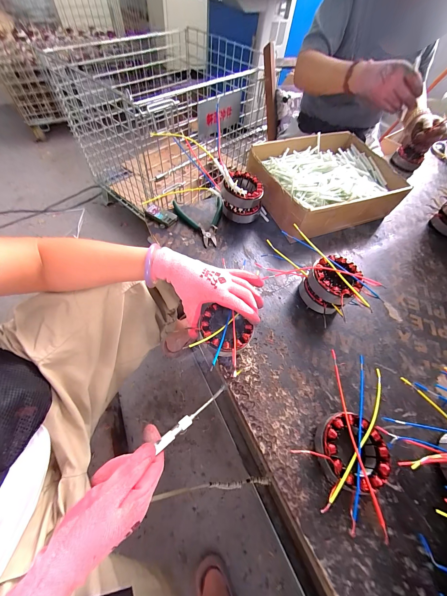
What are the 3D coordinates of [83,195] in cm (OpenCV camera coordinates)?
(-83.7, -61.3, 137.3)

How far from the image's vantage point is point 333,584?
0.254m

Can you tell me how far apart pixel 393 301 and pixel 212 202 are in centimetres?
45.0

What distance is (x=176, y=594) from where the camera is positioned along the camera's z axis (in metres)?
0.470

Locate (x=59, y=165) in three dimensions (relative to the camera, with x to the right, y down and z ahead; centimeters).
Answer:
(-111.4, -90.2, 155.6)

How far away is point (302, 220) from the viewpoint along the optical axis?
0.458 metres

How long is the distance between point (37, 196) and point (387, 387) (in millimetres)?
1940

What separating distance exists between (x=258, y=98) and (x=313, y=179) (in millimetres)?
822

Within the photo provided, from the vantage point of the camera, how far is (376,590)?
0.256m

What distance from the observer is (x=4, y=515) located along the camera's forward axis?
0.915 feet

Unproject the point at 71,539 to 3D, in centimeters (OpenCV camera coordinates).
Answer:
(-12.9, 20.5, 19.4)

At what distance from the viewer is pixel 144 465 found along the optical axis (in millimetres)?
244

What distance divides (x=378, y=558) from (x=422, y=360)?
29.3cm

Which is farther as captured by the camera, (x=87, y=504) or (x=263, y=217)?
(x=263, y=217)

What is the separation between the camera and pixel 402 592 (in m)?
0.257

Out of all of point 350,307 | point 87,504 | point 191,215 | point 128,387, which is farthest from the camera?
point 128,387

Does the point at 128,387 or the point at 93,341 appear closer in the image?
the point at 93,341

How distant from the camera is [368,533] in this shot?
280mm

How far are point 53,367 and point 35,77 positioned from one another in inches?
76.37

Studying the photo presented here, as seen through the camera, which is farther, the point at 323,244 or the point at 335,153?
the point at 335,153

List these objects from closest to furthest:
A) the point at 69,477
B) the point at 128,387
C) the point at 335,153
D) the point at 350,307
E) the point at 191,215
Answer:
the point at 69,477, the point at 350,307, the point at 191,215, the point at 335,153, the point at 128,387

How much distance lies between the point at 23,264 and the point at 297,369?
42.3 centimetres

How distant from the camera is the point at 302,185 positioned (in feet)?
1.613
